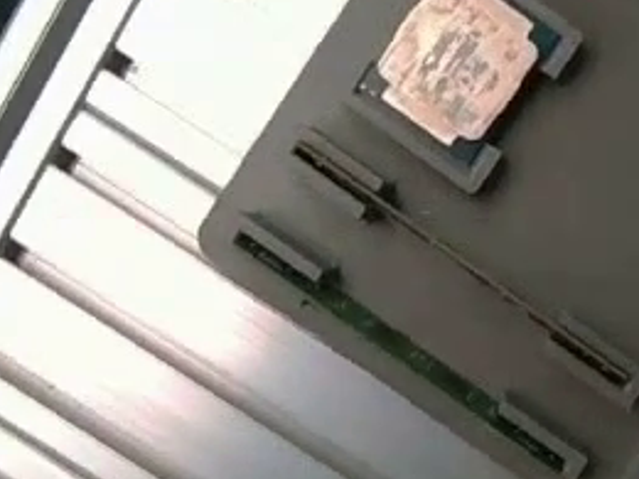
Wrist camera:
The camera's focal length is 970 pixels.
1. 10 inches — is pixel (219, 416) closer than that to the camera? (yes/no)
No
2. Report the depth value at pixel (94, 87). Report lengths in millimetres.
378 millimetres
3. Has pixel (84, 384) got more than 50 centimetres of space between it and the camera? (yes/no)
No
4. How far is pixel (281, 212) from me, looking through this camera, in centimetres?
35.6 centimetres
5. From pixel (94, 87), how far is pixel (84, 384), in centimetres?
10.9 centimetres
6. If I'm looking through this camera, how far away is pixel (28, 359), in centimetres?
38.5 centimetres
